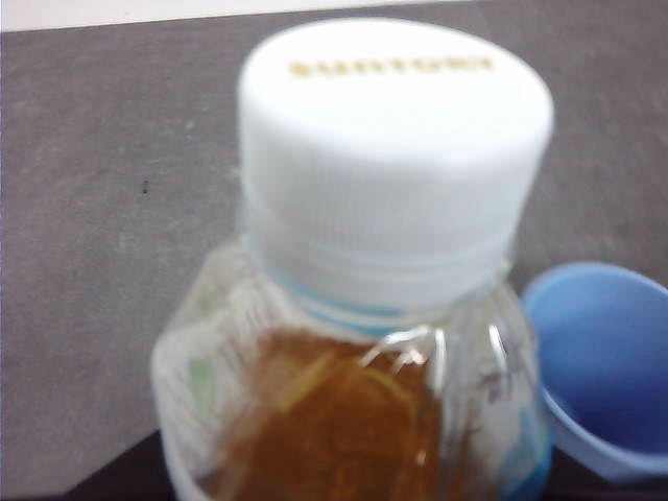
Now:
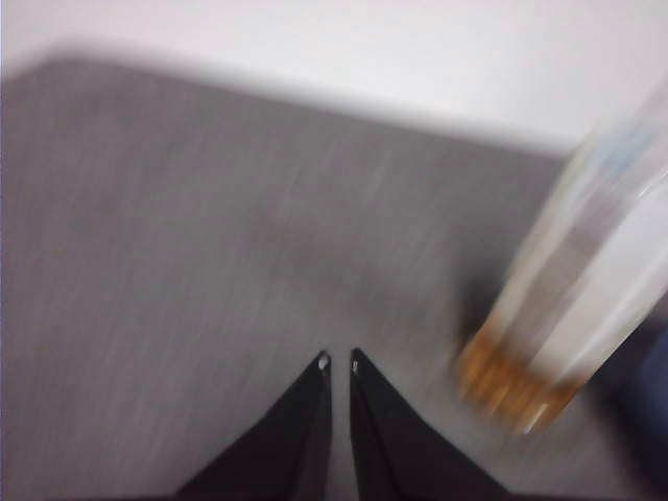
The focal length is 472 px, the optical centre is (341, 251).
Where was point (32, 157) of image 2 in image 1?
out of view
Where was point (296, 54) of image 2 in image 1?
out of view
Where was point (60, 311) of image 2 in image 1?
out of view
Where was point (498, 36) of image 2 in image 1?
out of view
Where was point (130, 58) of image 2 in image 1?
out of view
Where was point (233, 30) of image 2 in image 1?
out of view
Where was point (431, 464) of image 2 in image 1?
on the gripper
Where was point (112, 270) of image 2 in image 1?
out of view
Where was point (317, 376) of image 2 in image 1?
on the gripper
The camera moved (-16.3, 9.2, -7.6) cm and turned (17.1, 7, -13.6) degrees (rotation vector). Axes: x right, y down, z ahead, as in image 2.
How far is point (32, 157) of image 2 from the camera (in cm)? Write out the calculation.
Same point in image 1: out of view, so can't triangulate
Depth ≈ 41.8 cm
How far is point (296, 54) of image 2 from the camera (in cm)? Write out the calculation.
Same point in image 1: out of view, so can't triangulate
Depth ≈ 66.2 cm
